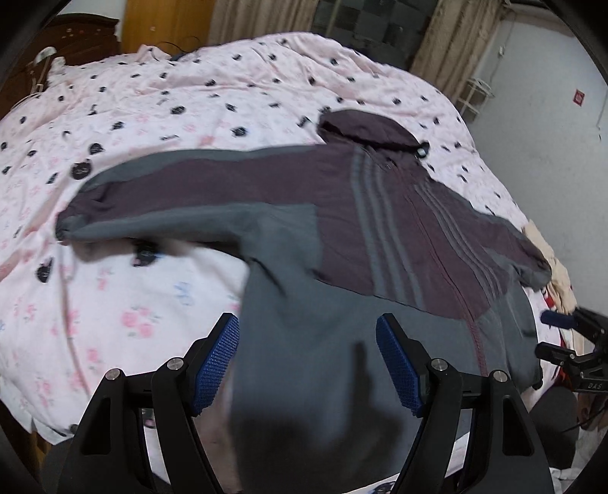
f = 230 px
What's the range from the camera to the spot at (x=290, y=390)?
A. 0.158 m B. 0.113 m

B.

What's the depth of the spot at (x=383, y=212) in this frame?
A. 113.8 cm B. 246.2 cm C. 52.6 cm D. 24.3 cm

D.

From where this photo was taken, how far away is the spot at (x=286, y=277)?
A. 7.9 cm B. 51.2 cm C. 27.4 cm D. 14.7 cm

D.

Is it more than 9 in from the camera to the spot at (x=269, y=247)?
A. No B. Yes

A.

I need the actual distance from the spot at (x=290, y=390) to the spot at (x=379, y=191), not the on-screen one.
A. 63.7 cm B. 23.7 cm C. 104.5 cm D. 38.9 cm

B.

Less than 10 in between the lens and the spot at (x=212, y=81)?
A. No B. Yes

A.

